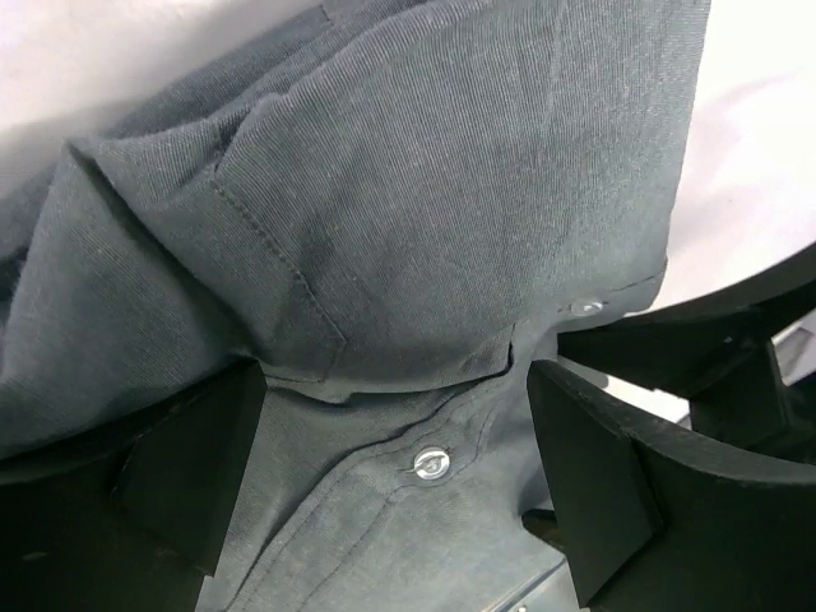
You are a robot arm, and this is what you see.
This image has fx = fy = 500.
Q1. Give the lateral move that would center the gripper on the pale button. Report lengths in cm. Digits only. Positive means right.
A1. 1.3

